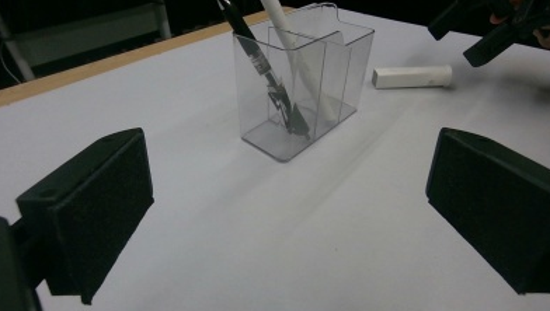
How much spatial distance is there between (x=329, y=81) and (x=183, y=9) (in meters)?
2.142

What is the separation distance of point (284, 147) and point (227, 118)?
3.59 inches

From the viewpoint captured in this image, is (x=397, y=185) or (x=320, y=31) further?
(x=320, y=31)

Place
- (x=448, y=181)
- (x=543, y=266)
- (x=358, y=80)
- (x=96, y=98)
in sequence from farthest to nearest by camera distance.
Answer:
(x=96, y=98) > (x=358, y=80) > (x=448, y=181) > (x=543, y=266)

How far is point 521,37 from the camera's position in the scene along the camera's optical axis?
0.970 ft

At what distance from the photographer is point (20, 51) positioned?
1328 millimetres

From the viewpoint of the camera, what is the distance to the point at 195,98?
1.175 feet

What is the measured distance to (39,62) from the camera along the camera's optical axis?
1413 millimetres

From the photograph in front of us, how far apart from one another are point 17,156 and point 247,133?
0.214 metres

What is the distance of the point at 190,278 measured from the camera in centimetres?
18.7

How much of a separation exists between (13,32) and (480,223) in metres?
1.822

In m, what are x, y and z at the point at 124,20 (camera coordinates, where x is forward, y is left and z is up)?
(1.580, 0.798, 0.716)

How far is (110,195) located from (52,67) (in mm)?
1805

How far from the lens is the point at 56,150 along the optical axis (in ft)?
0.922

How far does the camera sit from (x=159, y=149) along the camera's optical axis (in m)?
0.284

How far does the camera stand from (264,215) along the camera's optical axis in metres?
0.226

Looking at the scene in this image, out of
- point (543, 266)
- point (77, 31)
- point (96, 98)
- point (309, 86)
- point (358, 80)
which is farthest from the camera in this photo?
point (77, 31)

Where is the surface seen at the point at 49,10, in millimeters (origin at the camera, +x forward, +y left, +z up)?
(1578, 1200, 774)

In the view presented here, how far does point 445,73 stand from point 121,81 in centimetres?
40.3

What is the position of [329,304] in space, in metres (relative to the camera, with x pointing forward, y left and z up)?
(0.176, -0.031, -0.086)

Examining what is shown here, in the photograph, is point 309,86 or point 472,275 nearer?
point 472,275

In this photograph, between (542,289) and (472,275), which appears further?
(472,275)

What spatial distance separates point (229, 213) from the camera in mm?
227
